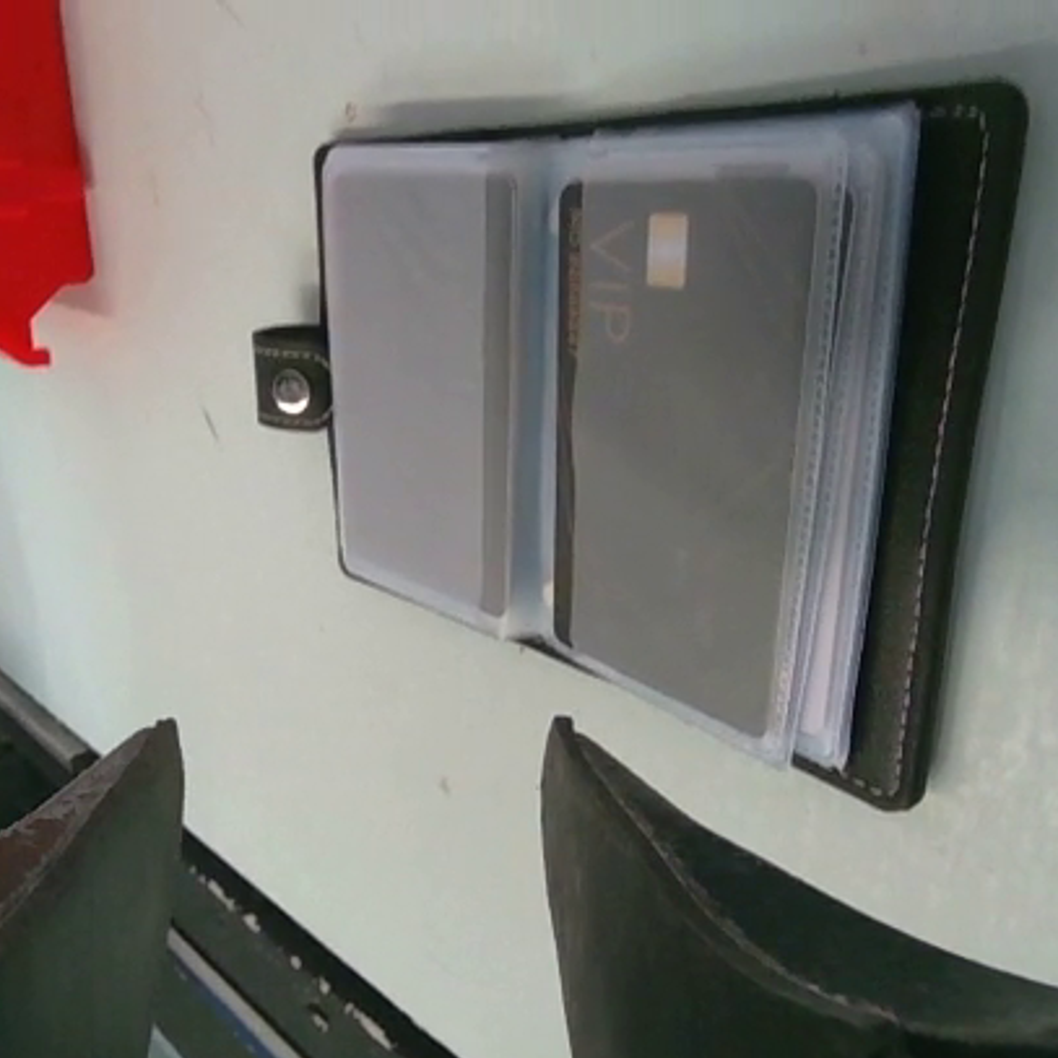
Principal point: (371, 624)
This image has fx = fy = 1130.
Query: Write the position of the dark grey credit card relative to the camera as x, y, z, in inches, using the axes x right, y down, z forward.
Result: (1.9, -2.2, 6.8)
